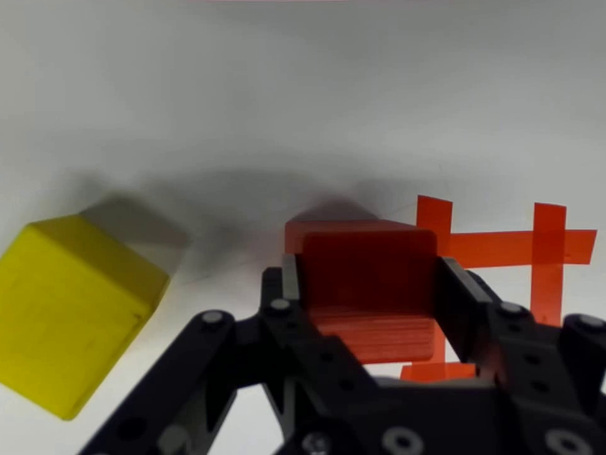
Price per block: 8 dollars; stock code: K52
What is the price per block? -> The price per block is 8 dollars.
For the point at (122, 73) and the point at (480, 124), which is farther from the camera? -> The point at (480, 124).
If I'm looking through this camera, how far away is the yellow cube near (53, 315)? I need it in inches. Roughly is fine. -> About 5 inches.
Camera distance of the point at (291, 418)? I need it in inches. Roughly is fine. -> About 4 inches.
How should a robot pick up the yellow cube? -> Turn the gripper to line up with two opposite sides of the cube, then squeeze gently and lift straight up.
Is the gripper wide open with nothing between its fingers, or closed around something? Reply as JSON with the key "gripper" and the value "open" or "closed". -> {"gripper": "closed"}
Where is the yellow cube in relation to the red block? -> The yellow cube is to the left of the red block.
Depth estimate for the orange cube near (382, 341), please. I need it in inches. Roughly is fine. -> About 6 inches.
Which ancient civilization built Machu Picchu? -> The Inca
